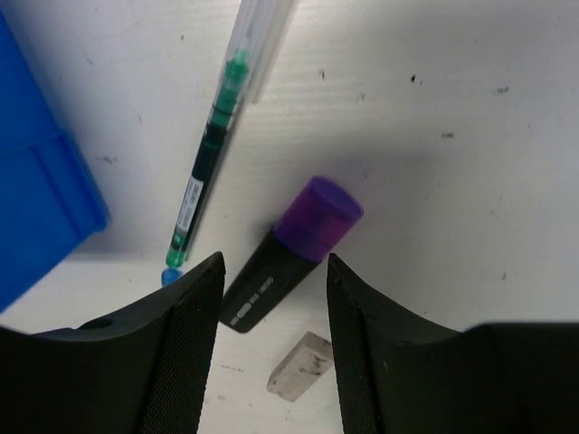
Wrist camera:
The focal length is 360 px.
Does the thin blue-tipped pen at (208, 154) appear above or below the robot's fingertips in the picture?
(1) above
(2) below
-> 1
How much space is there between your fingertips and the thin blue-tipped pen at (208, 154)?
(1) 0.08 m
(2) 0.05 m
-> 2
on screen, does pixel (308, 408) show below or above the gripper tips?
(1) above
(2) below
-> 2
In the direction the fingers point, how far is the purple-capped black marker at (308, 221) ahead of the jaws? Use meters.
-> 0.01 m
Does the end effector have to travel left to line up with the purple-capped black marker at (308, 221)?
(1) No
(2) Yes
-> 1
